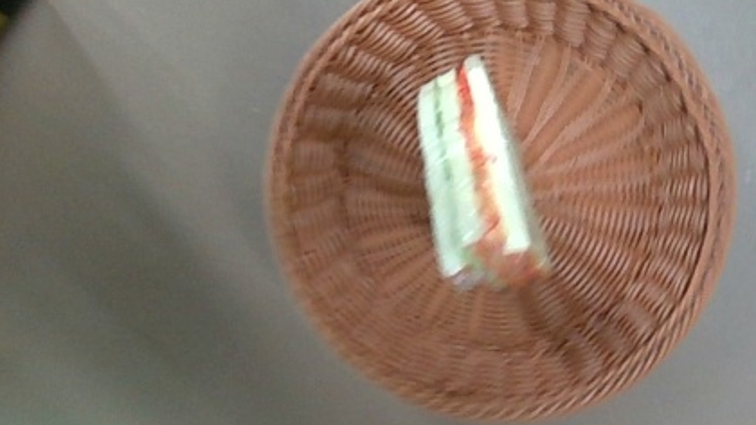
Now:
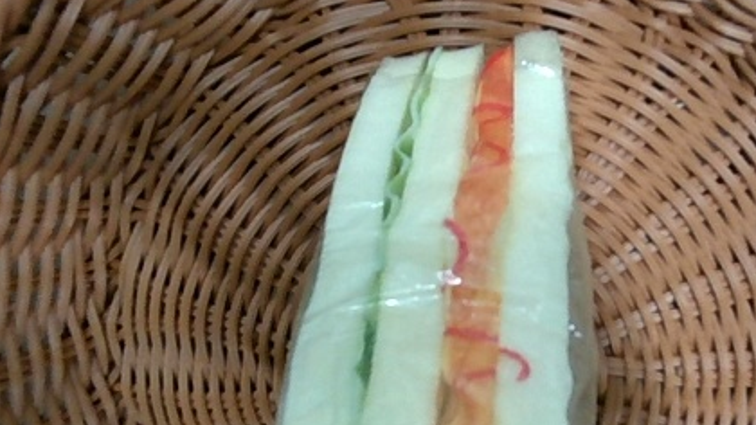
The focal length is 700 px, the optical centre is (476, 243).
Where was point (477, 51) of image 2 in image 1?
[453, 71]
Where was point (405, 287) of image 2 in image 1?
[451, 153]
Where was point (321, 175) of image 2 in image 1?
[411, 141]
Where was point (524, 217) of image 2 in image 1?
[481, 120]
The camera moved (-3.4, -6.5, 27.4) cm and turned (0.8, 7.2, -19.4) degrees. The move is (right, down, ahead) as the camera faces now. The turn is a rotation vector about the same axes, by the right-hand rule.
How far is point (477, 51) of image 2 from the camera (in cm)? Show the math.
In image 1: (453, 71)
Lens distortion: small
Without the rotation = (453, 71) rotated by (-0.8, -7.2, 19.4) degrees = (423, 67)
Disparity in x = 423 - 477 = -54 px
Pixels from centre = 423 - 476 = -53 px
Depth = (focal length * move right - pixels from centre * move ahead) / disparity = (700 * (-3.4) - (-53) * 27.4) / (-54) = (-2380 - (-1452.2)) / (-54) = -927.8 / (-54) = 17.2 cm
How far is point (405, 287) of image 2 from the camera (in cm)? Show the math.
In image 1: (451, 153)
Lens distortion: small
Without the rotation = (451, 153) rotated by (-0.8, -7.2, 19.4) degrees = (394, 144)
Disparity in y = 144 - 287 = -143 px
Pixels from centre = 144 - 243 = -99 px
Depth = (focal length * move down - pixels from centre * move ahead) / disparity = (700 * (-6.5) - (-99) * 27.4) / (-143) = (-4550 - (-2712.6)) / (-143) = -1837.4 / (-143) = 12.8 cm
